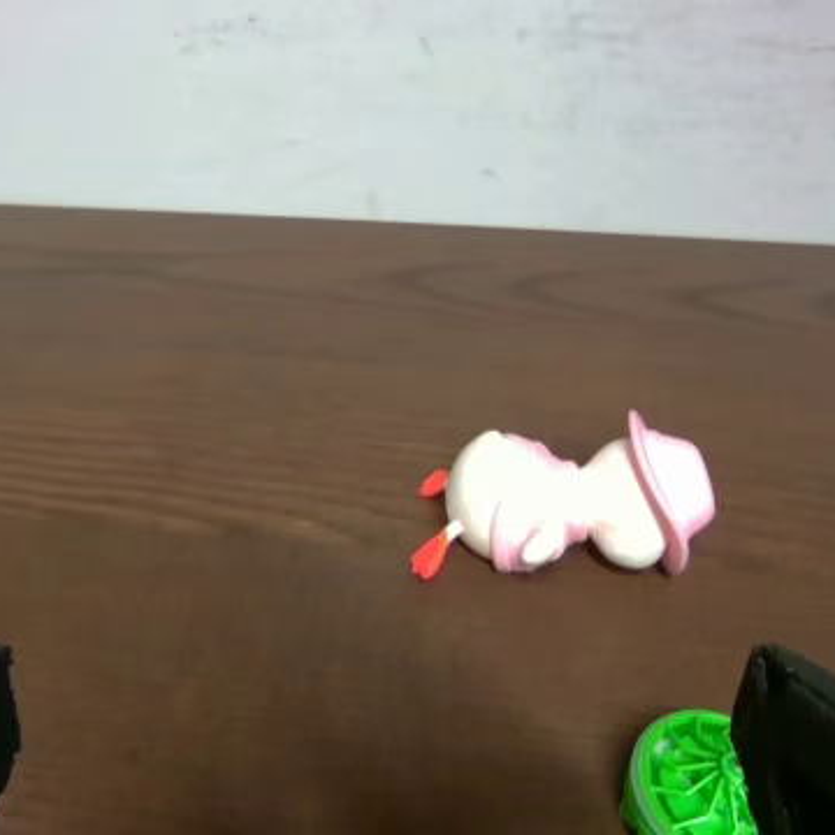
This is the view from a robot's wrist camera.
Going sideways from the right border of the picture to the pink duck toy @ (532, 502), would the path cross the green round toy @ (687, 780)'s horizontal position? Answer in JSON. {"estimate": "yes"}
As a shutter curtain closes across the frame starting from the left, which is hidden last, the green round toy @ (687, 780) or the pink duck toy @ (532, 502)? Answer in JSON. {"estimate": "the green round toy"}
